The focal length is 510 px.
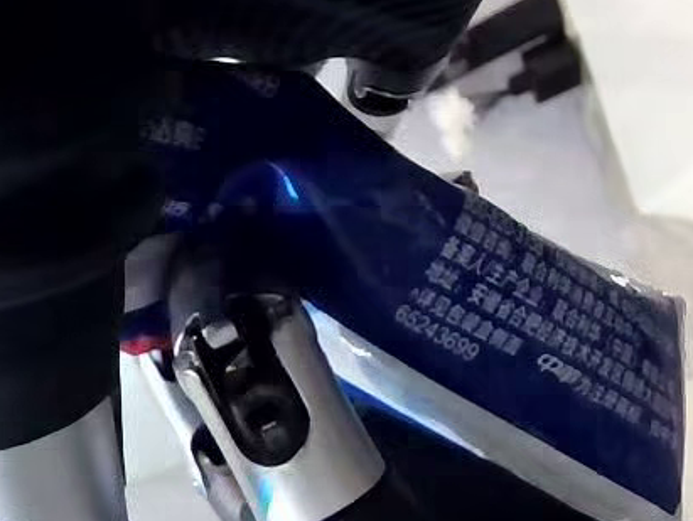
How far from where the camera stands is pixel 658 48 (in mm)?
535

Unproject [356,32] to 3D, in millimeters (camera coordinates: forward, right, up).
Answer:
(83, 1, 35)

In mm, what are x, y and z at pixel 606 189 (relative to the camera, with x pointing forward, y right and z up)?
(590, 263, 70)

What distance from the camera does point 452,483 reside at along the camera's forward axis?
94 millimetres

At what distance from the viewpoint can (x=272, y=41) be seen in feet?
0.245

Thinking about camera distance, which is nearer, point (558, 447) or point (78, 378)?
point (78, 378)

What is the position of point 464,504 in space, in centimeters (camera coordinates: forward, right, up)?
(9.4, 2.1, -4.5)

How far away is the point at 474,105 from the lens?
65.1 centimetres

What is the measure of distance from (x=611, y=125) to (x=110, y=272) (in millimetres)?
604

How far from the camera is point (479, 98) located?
2.122 ft

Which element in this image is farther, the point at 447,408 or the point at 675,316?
the point at 675,316

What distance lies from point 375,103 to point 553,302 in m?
0.065

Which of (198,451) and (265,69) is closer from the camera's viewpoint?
(265,69)

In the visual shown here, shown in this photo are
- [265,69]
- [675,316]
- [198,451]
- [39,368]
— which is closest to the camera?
[39,368]

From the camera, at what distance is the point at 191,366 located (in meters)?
0.060

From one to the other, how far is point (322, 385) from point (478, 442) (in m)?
0.047

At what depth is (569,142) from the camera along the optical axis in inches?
23.57

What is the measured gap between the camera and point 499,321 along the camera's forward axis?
99 millimetres

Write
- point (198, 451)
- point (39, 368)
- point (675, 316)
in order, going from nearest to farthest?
point (39, 368)
point (198, 451)
point (675, 316)

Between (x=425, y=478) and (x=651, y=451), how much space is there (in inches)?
1.84

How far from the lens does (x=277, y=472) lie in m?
0.059

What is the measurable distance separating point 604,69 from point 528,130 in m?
0.099
